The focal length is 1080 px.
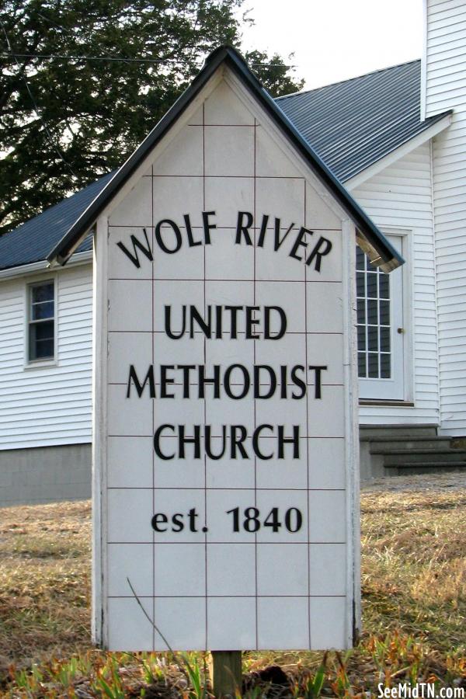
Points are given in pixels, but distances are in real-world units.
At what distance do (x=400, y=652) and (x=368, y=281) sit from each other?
9.21m

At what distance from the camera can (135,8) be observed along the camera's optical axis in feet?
107

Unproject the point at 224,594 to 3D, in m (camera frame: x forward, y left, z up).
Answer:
(4.24, 0.03, -0.97)

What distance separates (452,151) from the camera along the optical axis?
14086mm

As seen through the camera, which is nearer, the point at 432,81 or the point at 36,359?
the point at 432,81

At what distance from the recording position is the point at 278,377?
14.1 ft

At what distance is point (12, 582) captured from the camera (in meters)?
6.23

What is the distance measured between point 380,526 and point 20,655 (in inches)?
123

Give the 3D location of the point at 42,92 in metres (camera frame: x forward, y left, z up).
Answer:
(31.08, 5.50, 7.43)

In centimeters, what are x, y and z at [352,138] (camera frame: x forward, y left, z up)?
(1487, -166, 291)

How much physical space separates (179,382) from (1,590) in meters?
2.39

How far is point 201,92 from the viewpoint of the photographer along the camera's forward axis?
14.2ft

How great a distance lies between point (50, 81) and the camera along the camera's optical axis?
3092 cm

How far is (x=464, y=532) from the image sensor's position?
7.14m

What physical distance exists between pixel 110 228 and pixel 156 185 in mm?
255

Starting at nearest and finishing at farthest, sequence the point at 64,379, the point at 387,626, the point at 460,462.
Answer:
the point at 387,626
the point at 460,462
the point at 64,379

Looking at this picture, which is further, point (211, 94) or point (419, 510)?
point (419, 510)

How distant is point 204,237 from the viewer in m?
4.34

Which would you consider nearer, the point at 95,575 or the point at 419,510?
the point at 95,575

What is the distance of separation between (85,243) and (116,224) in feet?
43.5

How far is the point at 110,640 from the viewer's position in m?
4.22

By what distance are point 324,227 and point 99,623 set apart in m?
1.81

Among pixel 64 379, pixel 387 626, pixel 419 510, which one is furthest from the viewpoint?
pixel 64 379
